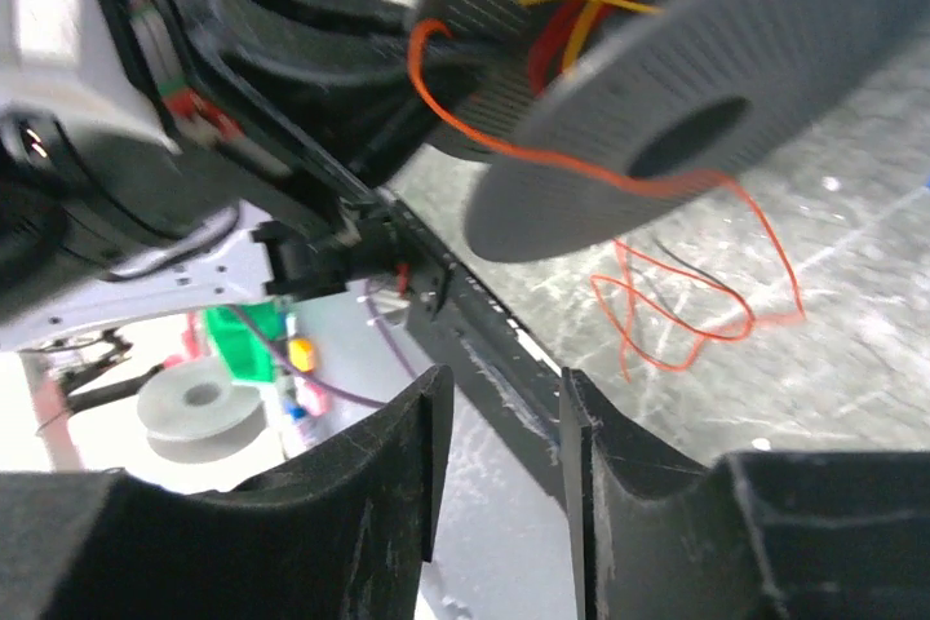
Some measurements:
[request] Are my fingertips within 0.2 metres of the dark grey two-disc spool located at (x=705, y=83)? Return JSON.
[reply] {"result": true}
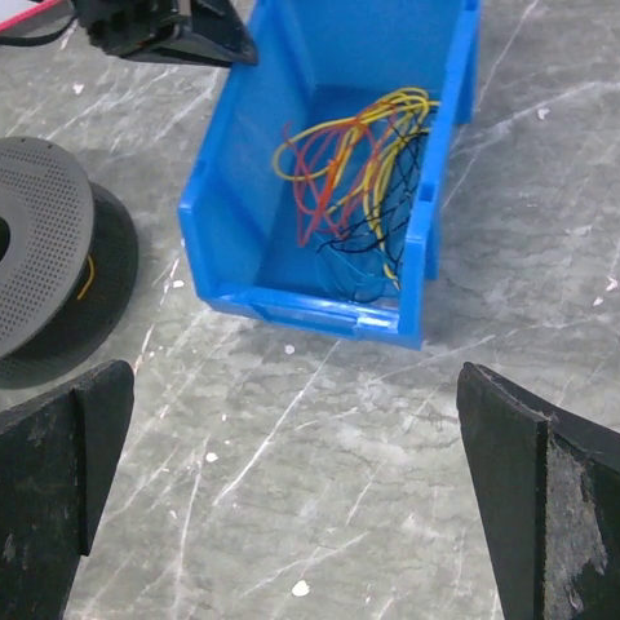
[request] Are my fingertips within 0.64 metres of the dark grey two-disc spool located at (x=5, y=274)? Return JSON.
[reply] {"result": true}
